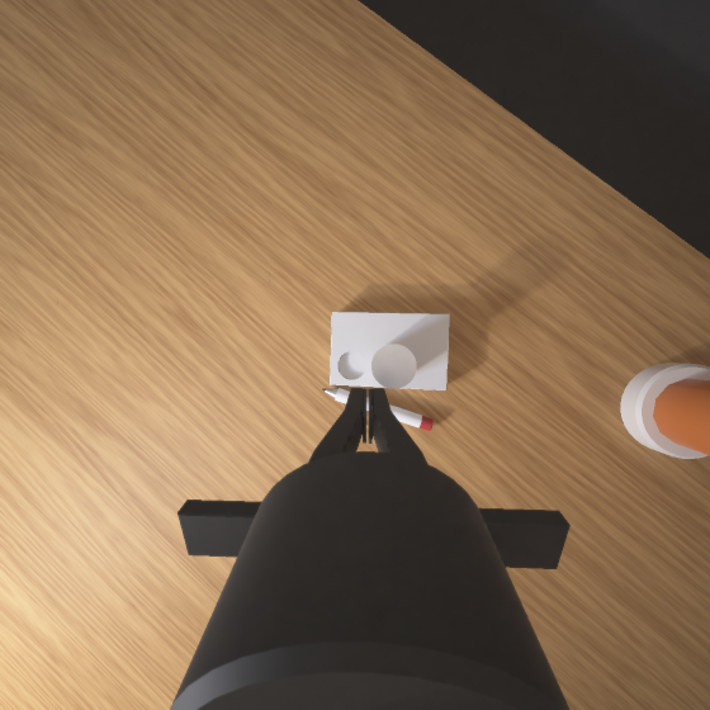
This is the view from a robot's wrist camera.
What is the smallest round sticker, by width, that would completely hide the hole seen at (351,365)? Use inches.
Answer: 1.2
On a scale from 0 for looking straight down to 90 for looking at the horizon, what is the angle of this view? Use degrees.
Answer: 7
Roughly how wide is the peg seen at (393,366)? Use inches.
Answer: 1.5
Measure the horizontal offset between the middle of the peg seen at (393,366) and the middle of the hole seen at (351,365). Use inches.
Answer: 1.7
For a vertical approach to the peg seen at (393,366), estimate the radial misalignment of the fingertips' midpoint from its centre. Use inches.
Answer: 0.9
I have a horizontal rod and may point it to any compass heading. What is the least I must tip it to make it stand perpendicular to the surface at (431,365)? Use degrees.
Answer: 90
